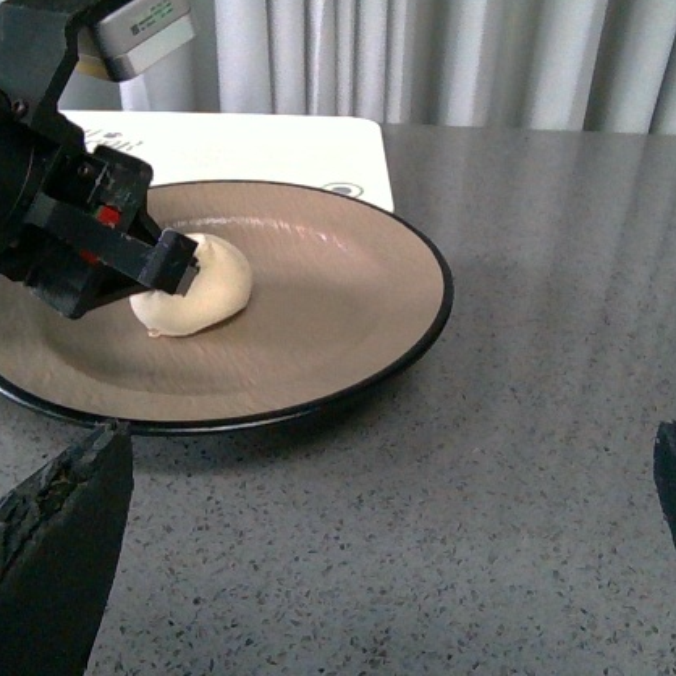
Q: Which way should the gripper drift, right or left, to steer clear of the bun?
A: right
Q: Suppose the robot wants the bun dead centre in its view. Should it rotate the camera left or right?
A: left
